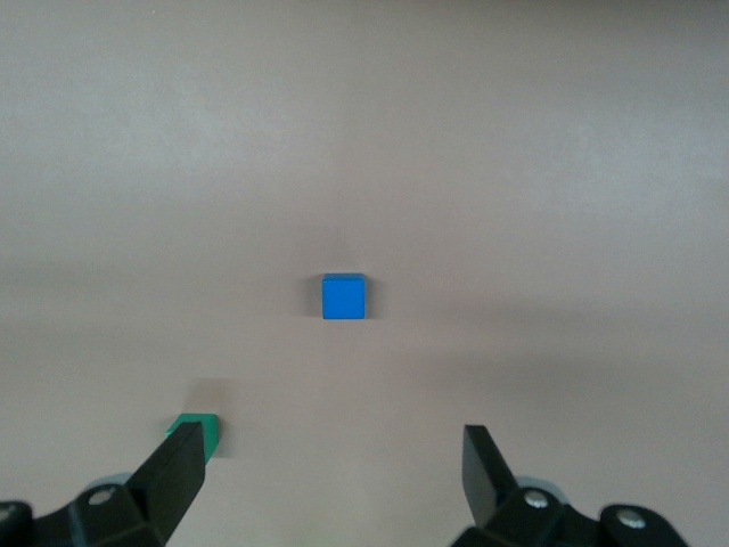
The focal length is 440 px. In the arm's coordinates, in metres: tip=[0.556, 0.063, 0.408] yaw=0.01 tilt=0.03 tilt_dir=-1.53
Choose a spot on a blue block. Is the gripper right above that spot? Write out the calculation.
Blue block: pixel (343, 290)
Where the gripper would land: (355, 279)
Gap right in the image ≈ -0.014 m
Gap up in the image ≈ -0.012 m
Image right, in the arm's axes = (cos(yaw), sin(yaw)) = (cos(0.01), sin(0.01)) = (1.000, 0.010)
Image up, in the arm's axes = (-sin(yaw), cos(yaw)) = (-0.010, 1.000)
Move = gap right × image right + gap up × image up = -0.014 × (1.000, 0.010) + (-0.012) × (-0.010, 1.000) = (-0.014, -0.012) m
New position = tip + move = (0.556, 0.063) + (-0.014, -0.012) = (0.542, 0.051) m
Length of the move = √((-0.014)² + (-0.012)²) = 0.018 m
Lined up (within 0.02 m)? 0.018 < 0.02, so yes
